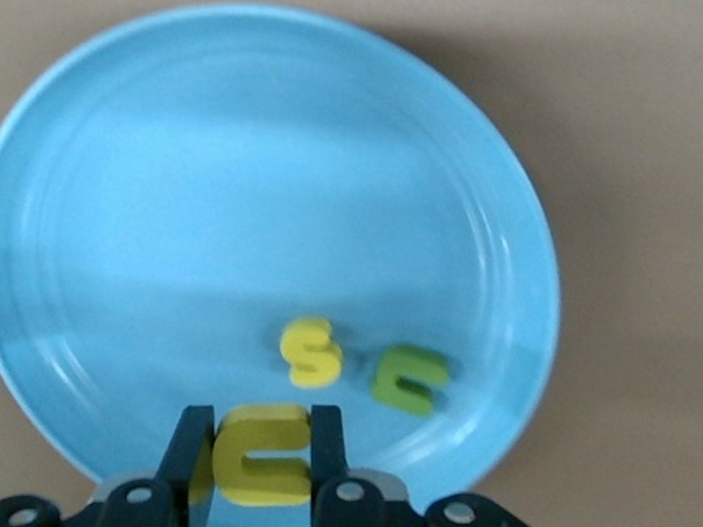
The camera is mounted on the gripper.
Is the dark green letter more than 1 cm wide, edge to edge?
yes
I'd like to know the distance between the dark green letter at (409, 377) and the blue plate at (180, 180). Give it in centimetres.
approximately 10.9 cm
